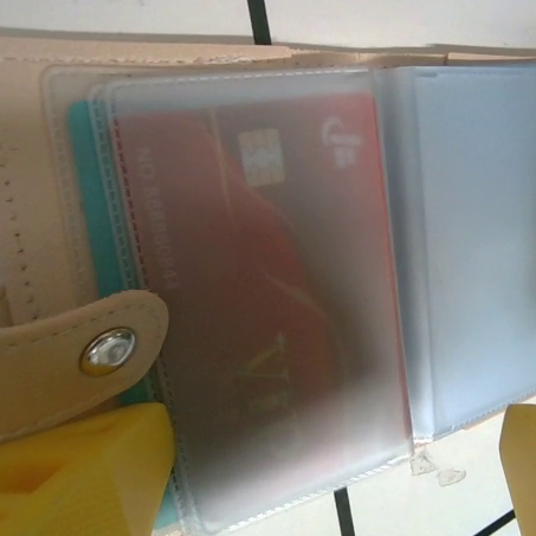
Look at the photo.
> To set a sponge in the same half of the image as the teal card @ (103, 228), should the robot put it in the right or left half?
left
> Reading the objects left to right like words in a sentence, does the teal card @ (103, 228) come before or after the red card @ (266, 276)?
before
